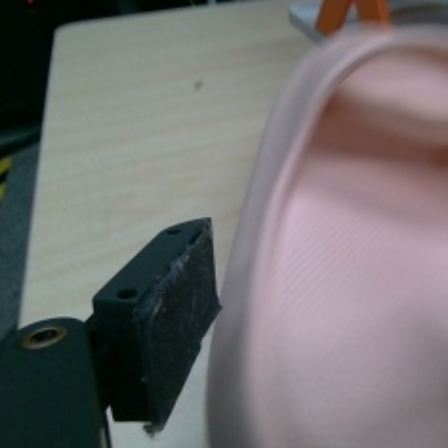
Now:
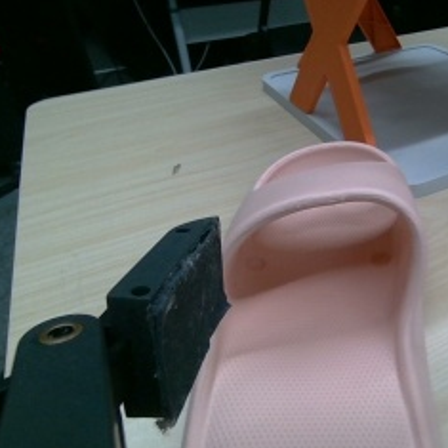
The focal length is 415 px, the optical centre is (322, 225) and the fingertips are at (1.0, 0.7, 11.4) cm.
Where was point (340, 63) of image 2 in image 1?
out of view
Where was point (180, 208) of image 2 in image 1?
[203, 120]
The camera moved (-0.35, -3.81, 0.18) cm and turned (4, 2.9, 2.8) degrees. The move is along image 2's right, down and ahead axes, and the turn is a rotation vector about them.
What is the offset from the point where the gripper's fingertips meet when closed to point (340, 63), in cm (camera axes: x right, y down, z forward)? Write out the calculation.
Same point in image 1: out of view, so can't triangulate
Estimated depth: about 29.4 cm
Right of the camera = (x - centre x) * depth / focal length = (340 - 322) * 29.4 / 415 = 1.3 cm
Down from the camera = (y - centre y) * depth / focal length = (63 - 225) * 29.4 / 415 = -11.5 cm
From the fingertips = (right, down, depth) - fingertips = (1.3, -11.5, 29.4) - (1.0, 0.7, 11.4) = (0.3, -12.2, 18.0) cm
Between the fingers? no
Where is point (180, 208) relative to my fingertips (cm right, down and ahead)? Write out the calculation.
Same point in image 1: (203, 120)
Lens distortion: small
With the camera's turn undone = (203, 120) rotated by (-4, -2.9, -2.8) degrees = (178, 155)
Parallax in y = 155 - 208 = -53 px
Pixels from centre = 155 - 225 = -70 px
Depth = (focal length * move down - pixels from centre * move ahead) / parallax = (415 * (-3.81) - (-70) * 0.18) / (-53) = (-1581.15 - (-12.6)) / (-53) = -1568.55 / (-53) = 29.6 cm
Right of the camera = (x - centre x) * depth / focal length = (180 - 322) * 29.6 / 415 = -10.1 cm
Down from the camera = (y - centre y) * depth / focal length = (208 - 225) * 29.6 / 415 = -1.2 cm
From the fingertips = (right, down, depth) - fingertips = (-10.1, -1.2, 29.6) - (1.0, 0.7, 11.4) = (-11.1, -1.9, 18.2) cm
Between the fingers? no
